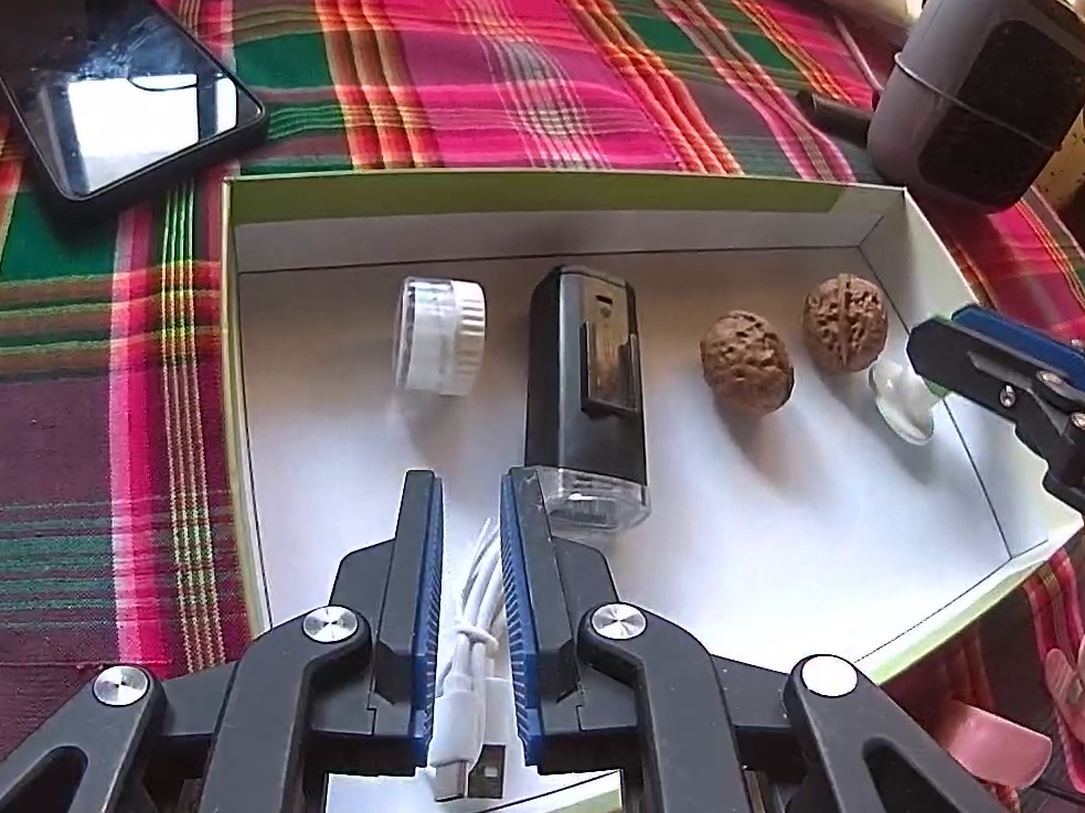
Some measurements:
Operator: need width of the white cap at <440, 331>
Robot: About 19 millimeters.
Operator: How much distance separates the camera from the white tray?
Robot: About 168 millimeters.
